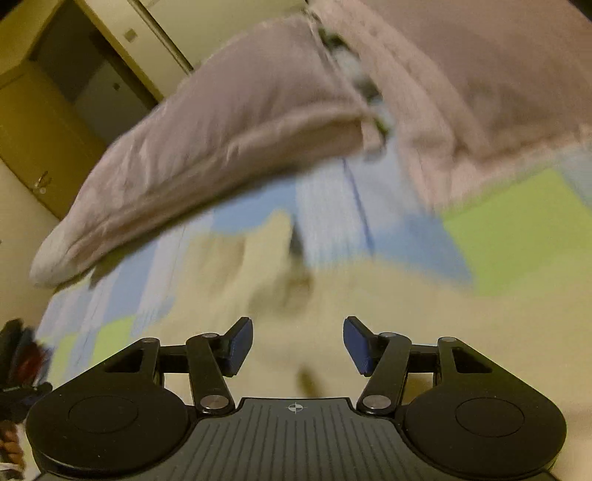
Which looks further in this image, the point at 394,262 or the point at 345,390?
the point at 394,262

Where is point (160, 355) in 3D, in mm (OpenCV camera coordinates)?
(-42, 32, 82)

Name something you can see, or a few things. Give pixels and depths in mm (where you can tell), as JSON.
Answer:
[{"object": "wooden door", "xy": [33, 147]}, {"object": "cream garment", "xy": [388, 313], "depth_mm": 180}, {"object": "blue-and-green checked bedsheet", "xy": [500, 222], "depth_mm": 163}]

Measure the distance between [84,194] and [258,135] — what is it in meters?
0.435

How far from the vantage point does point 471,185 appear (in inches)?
7.59

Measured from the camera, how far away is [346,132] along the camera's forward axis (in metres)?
0.292

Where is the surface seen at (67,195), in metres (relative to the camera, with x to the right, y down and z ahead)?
(-1.675, -0.497, 1.584)

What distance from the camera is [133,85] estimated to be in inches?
76.41

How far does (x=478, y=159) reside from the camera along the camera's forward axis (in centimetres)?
19.5

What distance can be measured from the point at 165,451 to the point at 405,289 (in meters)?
0.181

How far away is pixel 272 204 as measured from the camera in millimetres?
324

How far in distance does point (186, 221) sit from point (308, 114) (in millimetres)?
255

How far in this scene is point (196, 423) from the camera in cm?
5.1

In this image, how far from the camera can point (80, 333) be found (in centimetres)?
45.5

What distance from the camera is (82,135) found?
67.31 inches

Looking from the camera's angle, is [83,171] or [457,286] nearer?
[457,286]

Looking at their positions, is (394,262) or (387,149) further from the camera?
(387,149)

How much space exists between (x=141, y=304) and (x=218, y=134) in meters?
0.268
